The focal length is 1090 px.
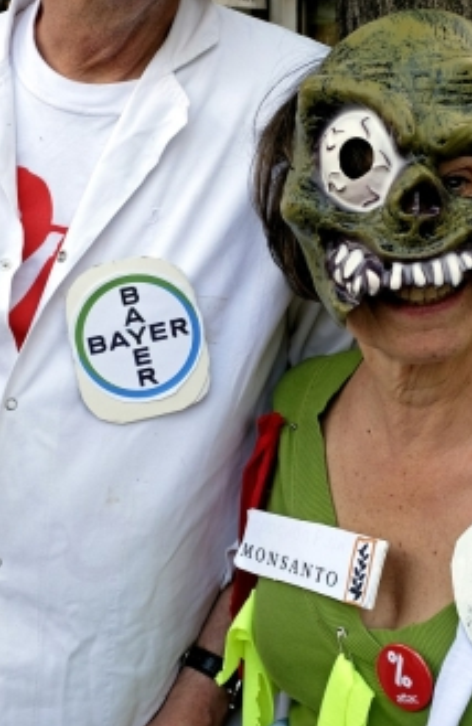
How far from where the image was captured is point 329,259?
1166 mm

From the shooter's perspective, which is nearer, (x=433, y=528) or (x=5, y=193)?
(x=433, y=528)

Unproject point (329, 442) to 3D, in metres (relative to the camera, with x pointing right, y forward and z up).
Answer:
(0.12, 1.37, -0.10)

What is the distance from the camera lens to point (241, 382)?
4.74ft

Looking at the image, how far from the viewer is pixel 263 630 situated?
4.40ft

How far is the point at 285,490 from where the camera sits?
1364 mm

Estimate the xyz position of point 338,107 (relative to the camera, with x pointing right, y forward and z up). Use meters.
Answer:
(0.11, 1.17, 0.28)

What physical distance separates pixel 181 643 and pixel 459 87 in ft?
2.68

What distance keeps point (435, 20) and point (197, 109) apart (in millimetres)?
413

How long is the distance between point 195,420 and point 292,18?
9532 mm

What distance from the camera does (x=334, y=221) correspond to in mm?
1148

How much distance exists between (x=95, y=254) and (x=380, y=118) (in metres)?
0.46

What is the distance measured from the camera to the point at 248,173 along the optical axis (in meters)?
1.46

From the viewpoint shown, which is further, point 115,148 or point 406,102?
point 115,148

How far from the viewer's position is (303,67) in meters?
1.51

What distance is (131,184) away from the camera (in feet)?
4.68

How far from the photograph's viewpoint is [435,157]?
1105mm

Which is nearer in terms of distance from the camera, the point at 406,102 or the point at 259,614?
the point at 406,102

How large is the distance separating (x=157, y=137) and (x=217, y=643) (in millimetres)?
683

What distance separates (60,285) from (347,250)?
1.39 feet

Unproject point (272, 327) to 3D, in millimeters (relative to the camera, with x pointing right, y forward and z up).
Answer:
(48, 1461, 48)
